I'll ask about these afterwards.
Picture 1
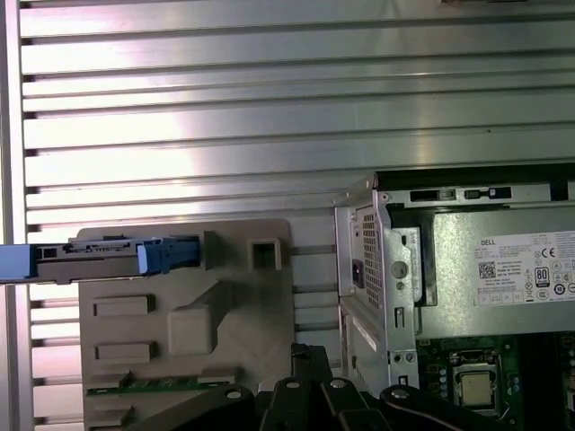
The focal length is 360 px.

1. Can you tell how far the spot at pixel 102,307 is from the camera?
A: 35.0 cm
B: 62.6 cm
A: 35.0 cm
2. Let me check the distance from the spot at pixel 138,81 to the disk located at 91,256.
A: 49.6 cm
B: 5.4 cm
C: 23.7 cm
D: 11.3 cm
C: 23.7 cm
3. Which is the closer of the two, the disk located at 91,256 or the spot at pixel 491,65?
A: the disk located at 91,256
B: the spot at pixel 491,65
A: the disk located at 91,256
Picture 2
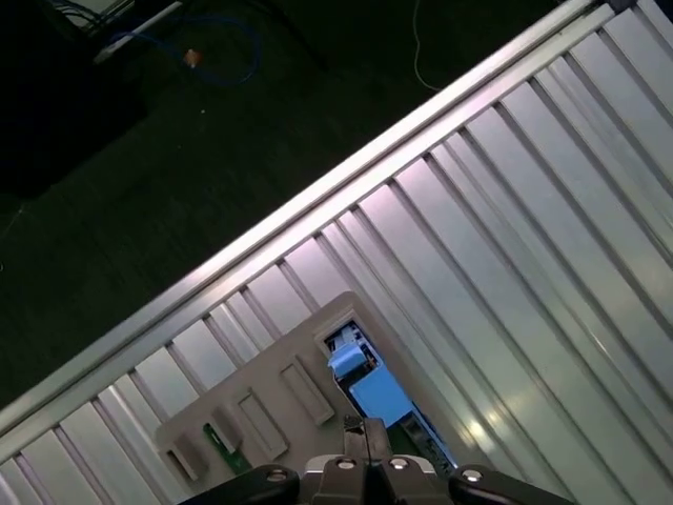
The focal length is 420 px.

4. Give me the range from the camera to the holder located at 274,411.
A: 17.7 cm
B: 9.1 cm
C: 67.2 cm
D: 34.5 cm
D: 34.5 cm
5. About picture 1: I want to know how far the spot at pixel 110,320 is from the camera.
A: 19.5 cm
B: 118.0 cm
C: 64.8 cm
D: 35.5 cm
D: 35.5 cm
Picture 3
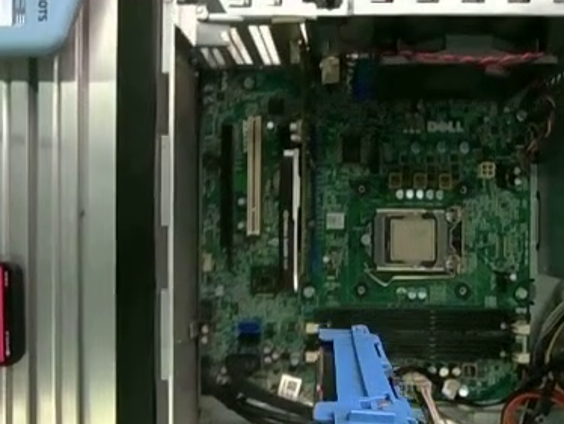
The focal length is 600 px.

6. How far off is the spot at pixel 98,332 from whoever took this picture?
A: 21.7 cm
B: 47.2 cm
B: 47.2 cm
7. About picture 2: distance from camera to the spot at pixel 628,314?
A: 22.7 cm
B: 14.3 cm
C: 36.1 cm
C: 36.1 cm
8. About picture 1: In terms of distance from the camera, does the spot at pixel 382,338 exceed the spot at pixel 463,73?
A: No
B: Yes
A: No
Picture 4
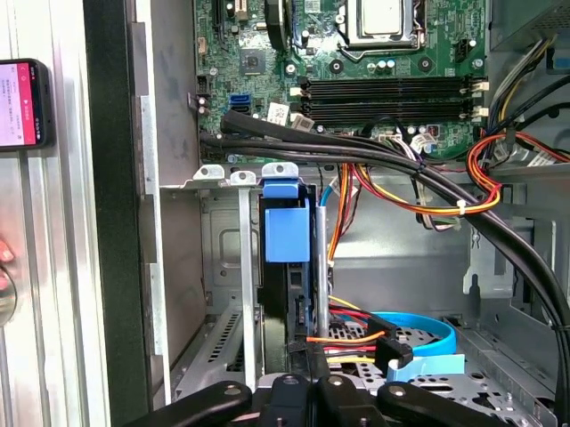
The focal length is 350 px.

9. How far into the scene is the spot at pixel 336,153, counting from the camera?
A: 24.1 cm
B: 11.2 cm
A: 24.1 cm
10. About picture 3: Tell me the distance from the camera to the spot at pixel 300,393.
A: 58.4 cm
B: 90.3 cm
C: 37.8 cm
C: 37.8 cm
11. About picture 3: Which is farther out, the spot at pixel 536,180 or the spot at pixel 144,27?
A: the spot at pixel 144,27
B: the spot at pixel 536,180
B: the spot at pixel 536,180
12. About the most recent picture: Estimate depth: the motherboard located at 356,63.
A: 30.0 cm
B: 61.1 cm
A: 30.0 cm
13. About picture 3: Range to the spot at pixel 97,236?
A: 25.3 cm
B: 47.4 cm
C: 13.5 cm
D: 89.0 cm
B: 47.4 cm
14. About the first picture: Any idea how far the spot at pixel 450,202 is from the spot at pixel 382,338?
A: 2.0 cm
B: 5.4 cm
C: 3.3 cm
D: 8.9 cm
D: 8.9 cm
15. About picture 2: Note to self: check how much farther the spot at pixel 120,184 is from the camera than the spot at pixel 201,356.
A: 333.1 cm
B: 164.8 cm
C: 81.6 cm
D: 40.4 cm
C: 81.6 cm
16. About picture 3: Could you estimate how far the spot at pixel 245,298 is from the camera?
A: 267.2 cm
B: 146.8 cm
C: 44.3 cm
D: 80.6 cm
C: 44.3 cm
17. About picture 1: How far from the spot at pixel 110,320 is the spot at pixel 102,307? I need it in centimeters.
1.6 cm
